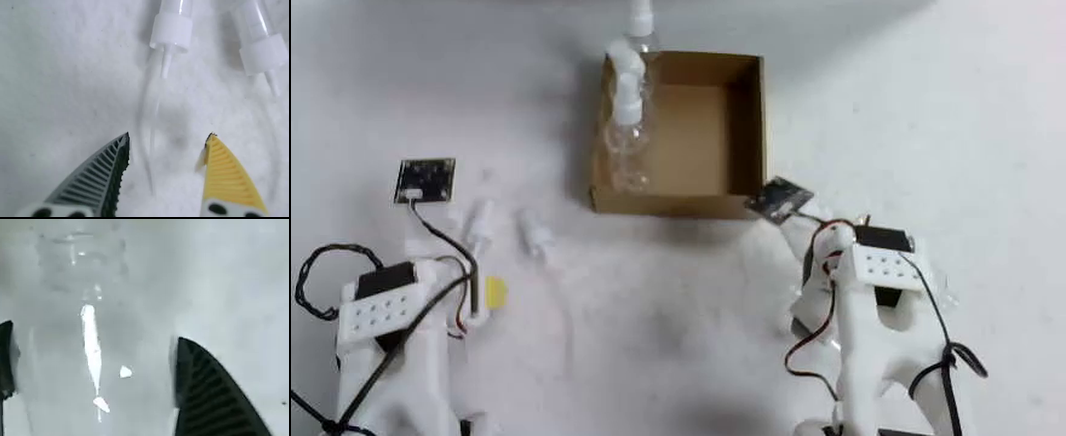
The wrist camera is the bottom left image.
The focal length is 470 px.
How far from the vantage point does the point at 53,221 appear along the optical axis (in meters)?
0.13

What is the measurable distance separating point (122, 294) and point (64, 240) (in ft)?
0.08

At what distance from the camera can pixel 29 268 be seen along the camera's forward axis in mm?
132

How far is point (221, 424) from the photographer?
10.2 cm

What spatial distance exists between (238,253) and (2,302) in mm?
70

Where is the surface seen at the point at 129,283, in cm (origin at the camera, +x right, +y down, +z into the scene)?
(-0.4, -1.3, 13.7)

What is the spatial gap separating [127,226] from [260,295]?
0.147 feet

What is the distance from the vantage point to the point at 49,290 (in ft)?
0.44

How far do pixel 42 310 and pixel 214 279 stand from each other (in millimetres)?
52

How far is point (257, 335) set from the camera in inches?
5.85

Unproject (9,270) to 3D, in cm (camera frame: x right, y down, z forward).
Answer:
(-3.9, -1.6, 13.2)

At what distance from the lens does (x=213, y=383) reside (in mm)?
116

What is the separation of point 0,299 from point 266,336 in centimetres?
8.2

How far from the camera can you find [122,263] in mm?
134

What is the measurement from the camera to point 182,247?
0.13m

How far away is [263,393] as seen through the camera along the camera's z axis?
0.522ft

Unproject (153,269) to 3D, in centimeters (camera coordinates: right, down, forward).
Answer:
(0.3, -1.7, 13.6)
